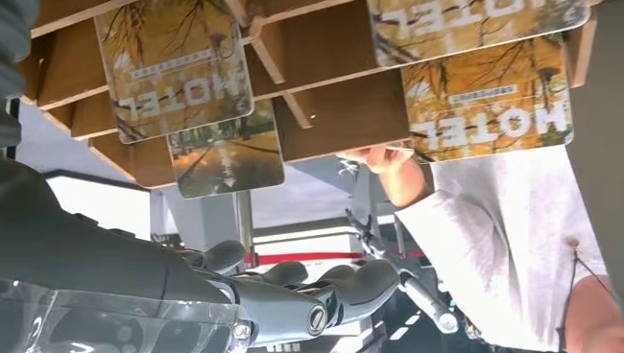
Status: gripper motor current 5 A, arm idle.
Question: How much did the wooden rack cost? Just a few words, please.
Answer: I can't tell from the photo.

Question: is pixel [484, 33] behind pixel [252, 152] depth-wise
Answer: No

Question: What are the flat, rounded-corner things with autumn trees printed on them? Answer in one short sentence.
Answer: They look like hotel key cards.

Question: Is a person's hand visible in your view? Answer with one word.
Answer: Yes

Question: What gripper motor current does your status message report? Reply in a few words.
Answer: 5 A

